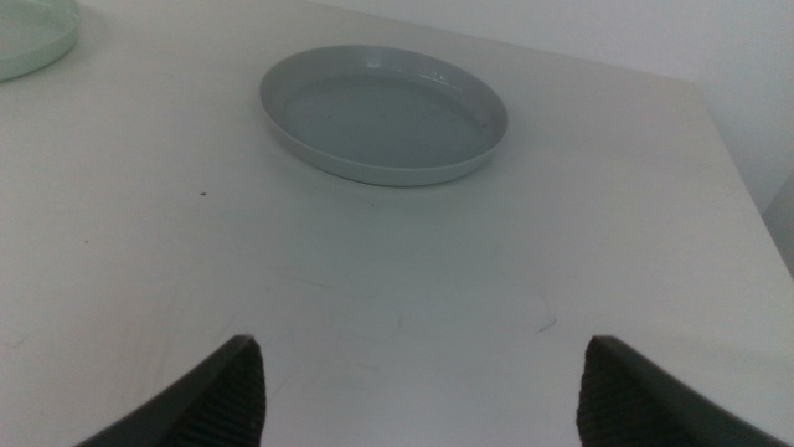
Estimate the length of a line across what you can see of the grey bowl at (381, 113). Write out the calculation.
True size: about 17.9 cm
Edges: (264, 104), (506, 128)
Size in the image = sqrt((506 - 264)^2 + (128 - 104)^2) = 243 px
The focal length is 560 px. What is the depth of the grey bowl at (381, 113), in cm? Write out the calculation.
Distance = focal length * true size / size in the image = 560 * 17.9 / 243 = 41.3 cm
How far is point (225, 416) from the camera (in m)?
0.094
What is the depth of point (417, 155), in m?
0.397
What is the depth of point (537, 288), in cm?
30.9
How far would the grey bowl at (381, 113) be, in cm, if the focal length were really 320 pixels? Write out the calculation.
Distance = focal length * true size / size in the image = 320 * 17.9 / 243 = 23.6 cm
